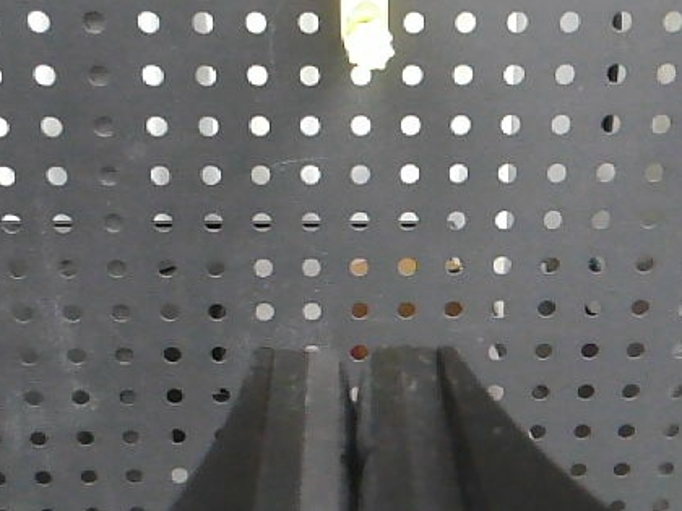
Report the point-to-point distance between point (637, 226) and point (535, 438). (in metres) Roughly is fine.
Straight line: 0.08 meters.
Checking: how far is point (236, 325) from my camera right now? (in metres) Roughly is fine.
Roughly 0.28 meters.
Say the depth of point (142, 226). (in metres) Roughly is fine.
0.27 meters from the camera.
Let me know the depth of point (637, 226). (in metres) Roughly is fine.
Depth: 0.27 meters.
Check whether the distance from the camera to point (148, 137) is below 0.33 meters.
yes
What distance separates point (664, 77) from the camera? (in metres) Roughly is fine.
Estimated at 0.25 meters.
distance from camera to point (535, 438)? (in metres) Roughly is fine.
I'd say 0.29 meters.
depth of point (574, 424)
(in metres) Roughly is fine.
Around 0.30 meters.
